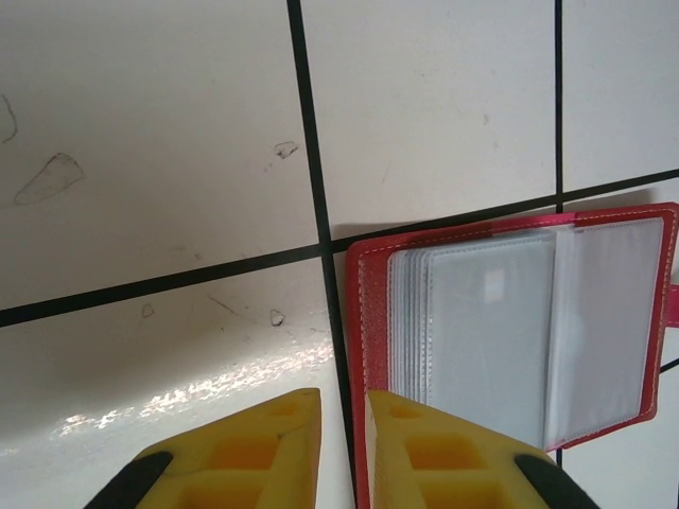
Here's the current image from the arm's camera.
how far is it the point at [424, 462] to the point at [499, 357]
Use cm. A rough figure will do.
9

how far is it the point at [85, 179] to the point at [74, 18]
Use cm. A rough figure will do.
4

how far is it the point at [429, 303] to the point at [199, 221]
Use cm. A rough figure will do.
7

